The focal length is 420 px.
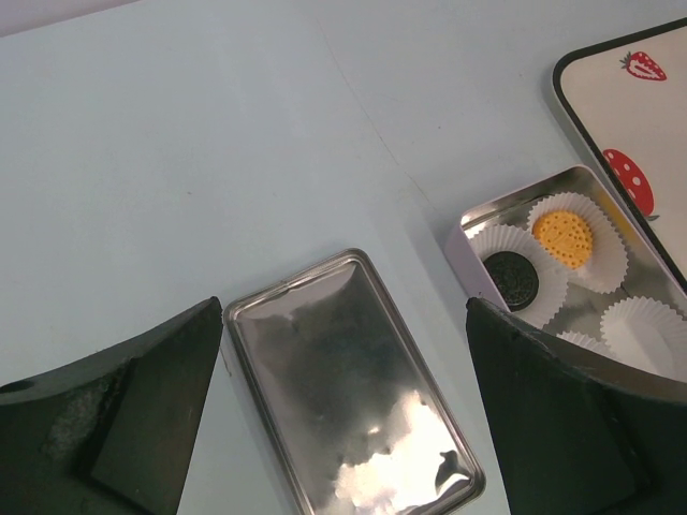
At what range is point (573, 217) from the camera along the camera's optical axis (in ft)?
1.07

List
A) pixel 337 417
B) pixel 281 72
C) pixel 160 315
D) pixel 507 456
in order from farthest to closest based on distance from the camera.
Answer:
pixel 281 72, pixel 160 315, pixel 337 417, pixel 507 456

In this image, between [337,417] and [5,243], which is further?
[5,243]

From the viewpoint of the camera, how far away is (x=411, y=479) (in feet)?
0.92

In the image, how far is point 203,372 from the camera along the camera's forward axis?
0.432 ft

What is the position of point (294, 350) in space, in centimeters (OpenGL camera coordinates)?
(-3.8, -6.5, -30.7)

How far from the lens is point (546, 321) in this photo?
0.30m

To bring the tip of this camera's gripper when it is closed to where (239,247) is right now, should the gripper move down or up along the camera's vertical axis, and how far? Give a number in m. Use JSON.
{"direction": "up", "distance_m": 0.029}

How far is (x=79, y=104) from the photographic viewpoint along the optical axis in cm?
38.1

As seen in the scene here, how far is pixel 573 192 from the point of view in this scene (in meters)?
0.32

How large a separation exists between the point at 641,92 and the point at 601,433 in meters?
0.44

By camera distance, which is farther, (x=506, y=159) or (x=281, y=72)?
(x=281, y=72)

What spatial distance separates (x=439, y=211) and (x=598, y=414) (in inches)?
11.28

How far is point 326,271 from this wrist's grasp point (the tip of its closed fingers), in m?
0.18

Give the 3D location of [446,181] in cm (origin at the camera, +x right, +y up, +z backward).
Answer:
(8.4, 6.8, -35.8)

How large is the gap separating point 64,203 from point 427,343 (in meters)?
0.32

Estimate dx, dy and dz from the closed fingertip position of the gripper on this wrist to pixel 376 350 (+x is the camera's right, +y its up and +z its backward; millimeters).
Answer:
(23, -48, -158)

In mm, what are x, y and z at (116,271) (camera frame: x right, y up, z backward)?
(-181, -9, -327)

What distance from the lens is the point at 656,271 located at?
0.29 meters

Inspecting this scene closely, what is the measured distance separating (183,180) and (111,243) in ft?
0.25

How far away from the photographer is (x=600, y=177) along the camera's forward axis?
1.171 ft

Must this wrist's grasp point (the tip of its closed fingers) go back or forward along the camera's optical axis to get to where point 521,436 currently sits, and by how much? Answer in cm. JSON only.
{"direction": "back", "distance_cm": 4.6}

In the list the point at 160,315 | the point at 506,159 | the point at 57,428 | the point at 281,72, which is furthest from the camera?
the point at 281,72

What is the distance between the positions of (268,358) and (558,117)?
332 mm

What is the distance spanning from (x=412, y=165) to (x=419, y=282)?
0.11 meters

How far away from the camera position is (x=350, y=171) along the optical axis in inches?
14.19

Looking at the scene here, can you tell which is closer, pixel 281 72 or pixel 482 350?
pixel 482 350
